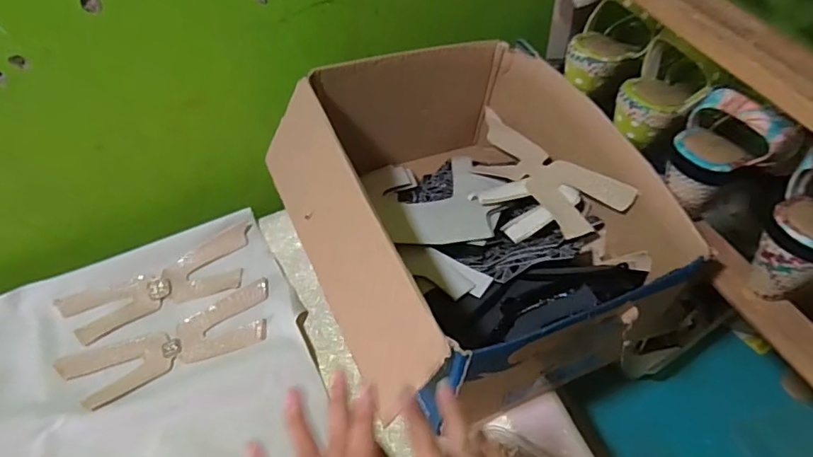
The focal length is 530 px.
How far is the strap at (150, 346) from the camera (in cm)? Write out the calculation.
Edges: (60, 376), (268, 294)
True size ≈ 25.5 cm
Apparent size = sqrt((268 - 60)^2 + (376 - 294)^2) = 224 px
Distance from the camera = focal length * true size / apparent size = 530 * 25.5 / 224 = 60.3 cm
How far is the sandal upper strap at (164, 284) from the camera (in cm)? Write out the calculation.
Edges: (56, 306), (251, 223)
True size ≈ 25.8 cm
Apparent size = sqrt((251 - 56)^2 + (306 - 223)^2) = 212 px
Distance from the camera = focal length * true size / apparent size = 530 * 25.8 / 212 = 64.5 cm
